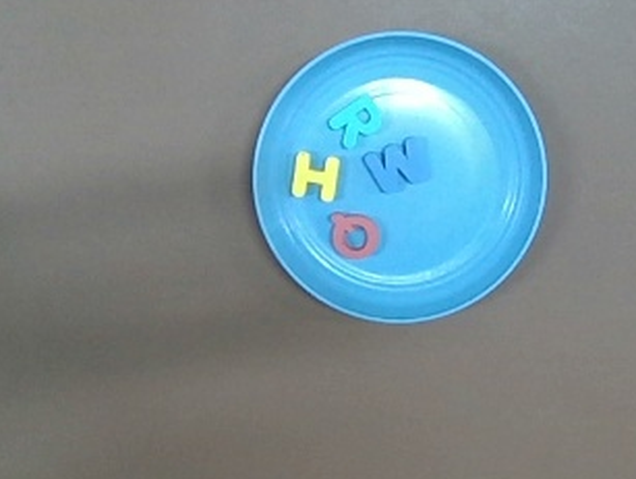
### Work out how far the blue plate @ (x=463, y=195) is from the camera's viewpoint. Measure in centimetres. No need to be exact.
55cm

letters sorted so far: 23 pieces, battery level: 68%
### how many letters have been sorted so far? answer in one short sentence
23 pieces have been sorted so far.

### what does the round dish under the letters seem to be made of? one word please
plastic

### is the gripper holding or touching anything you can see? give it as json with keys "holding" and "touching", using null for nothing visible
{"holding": null, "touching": null}

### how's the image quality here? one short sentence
the picture is a bit soft and grainy, with some bright glare on the plate.

